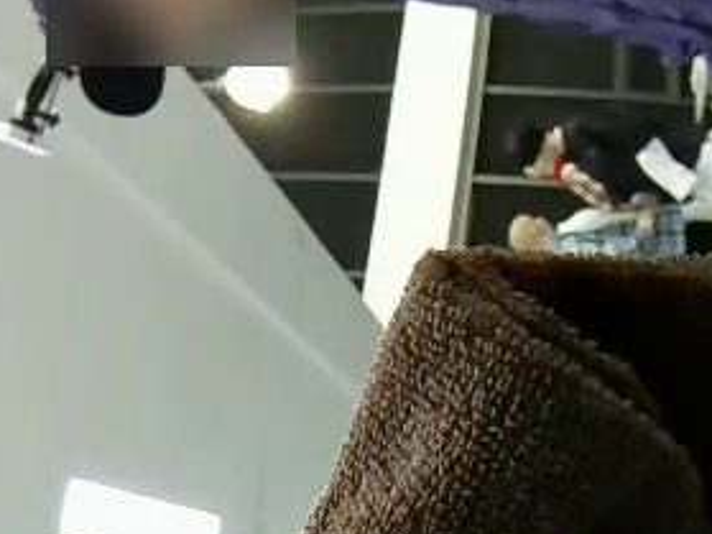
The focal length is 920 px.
Q: Which one is less deep in the scene, point (427, 456) or point (90, 458)?
A: The closer one is point (427, 456).
Q: What distance is point (251, 256) from the camera at, in feet?
A: Roughly 12 feet.
Q: Looking at this photo, what's the depth of point (144, 499), in feet?
A: Approximately 9 feet.
Q: Report the depth value at point (404, 34). Answer in feet.
A: Somewhere near 23 feet.
Q: Need depth of point (67, 238) from the camera. Answer in feet.
A: About 8 feet.
